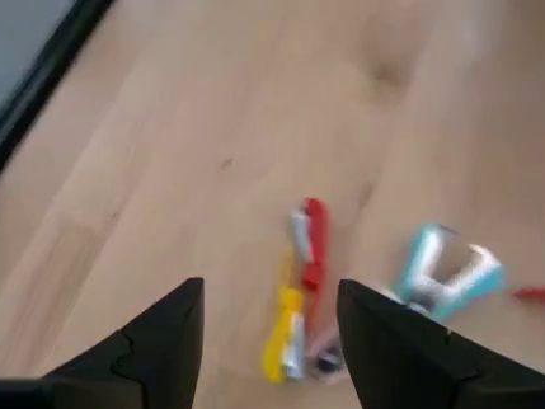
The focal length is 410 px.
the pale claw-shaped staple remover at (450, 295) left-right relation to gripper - right
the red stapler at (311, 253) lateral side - right
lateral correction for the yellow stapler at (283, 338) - right
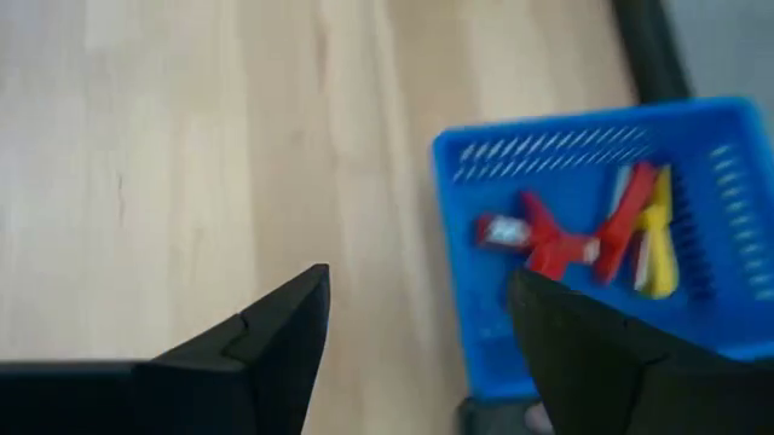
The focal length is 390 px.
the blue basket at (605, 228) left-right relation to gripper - right
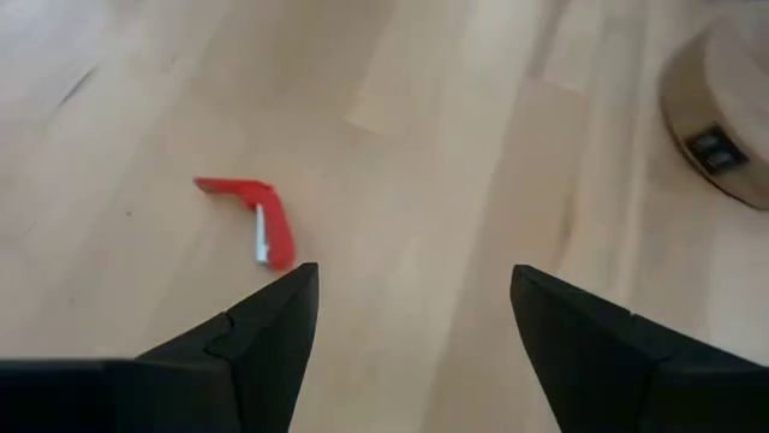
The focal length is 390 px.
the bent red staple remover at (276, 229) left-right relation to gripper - left
